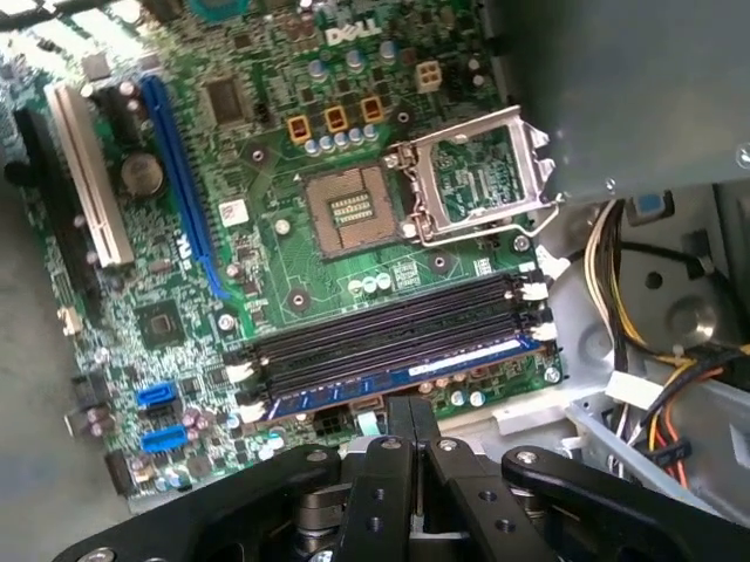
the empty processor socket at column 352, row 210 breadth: 40 millimeters
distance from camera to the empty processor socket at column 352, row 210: 235 millimeters
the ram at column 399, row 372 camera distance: 228 millimeters
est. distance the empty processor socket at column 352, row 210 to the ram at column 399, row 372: 85 millimeters
